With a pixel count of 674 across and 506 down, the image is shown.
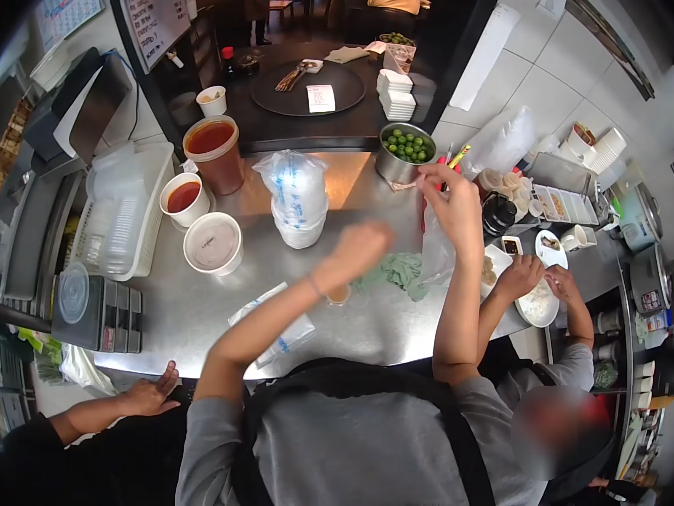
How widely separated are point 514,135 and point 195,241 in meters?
0.831

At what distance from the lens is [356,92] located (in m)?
0.779

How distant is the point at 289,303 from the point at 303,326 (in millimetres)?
219

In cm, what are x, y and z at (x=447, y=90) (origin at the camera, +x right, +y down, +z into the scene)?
(28.5, -43.1, 53.9)

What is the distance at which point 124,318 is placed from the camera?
44.4 cm

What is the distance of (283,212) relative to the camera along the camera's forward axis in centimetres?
43.6

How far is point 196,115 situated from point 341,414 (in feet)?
2.854

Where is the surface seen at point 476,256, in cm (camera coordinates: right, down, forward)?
(16.8, 0.3, 28.0)

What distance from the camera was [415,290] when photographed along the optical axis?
0.587m

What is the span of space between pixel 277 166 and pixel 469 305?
339 mm

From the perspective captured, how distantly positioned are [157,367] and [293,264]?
435mm

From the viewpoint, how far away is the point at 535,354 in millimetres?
1335

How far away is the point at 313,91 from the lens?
71.7cm

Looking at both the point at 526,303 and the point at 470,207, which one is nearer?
the point at 470,207

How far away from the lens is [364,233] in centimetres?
39.2

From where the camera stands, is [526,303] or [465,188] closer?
[465,188]

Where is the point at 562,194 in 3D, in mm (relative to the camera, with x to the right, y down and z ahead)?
(872, -236, 701)

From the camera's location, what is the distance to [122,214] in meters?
0.476

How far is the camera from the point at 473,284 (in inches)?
11.57

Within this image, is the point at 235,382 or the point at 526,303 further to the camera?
the point at 526,303

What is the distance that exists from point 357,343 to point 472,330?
11.26 inches
